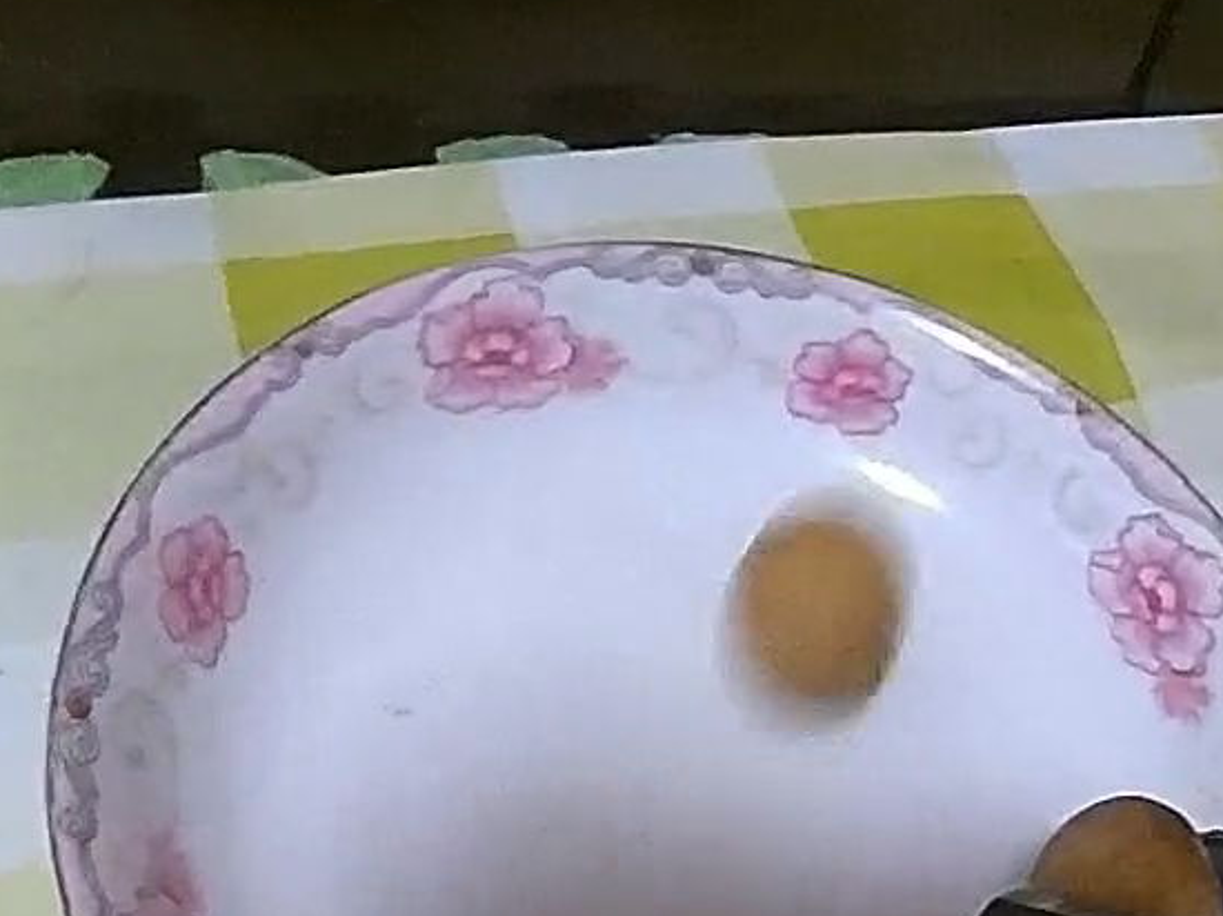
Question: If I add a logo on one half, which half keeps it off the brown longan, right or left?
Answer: left

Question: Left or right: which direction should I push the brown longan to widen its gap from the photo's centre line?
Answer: right

